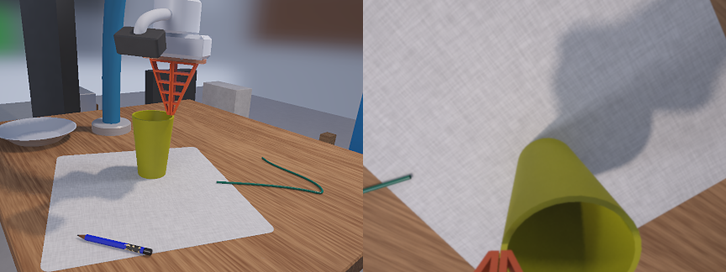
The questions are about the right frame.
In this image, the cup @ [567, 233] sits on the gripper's right.
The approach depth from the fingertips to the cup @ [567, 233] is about 0.053m.
